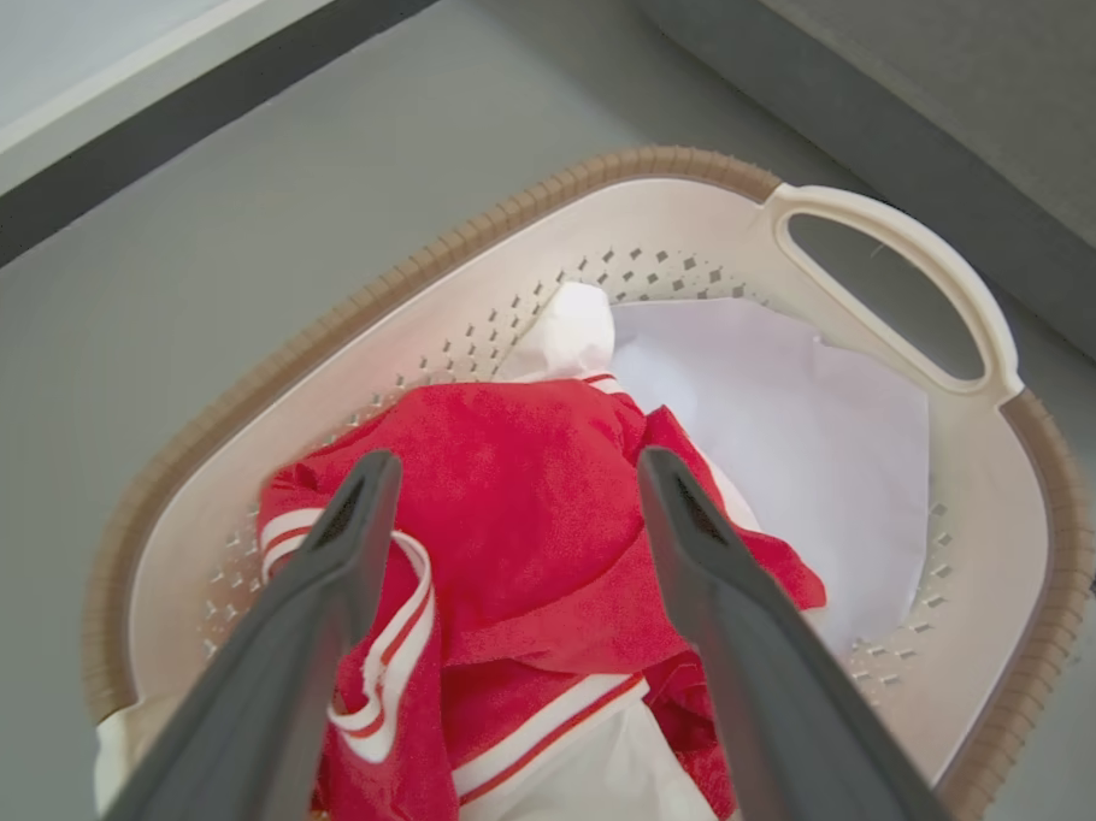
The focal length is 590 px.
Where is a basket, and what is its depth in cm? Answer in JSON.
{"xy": [656, 224], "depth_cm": 25.7}
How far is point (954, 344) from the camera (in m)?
0.386
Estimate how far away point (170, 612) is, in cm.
18.8
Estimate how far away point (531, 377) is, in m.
0.279
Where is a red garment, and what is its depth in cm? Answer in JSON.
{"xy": [523, 637], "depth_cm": 19.6}
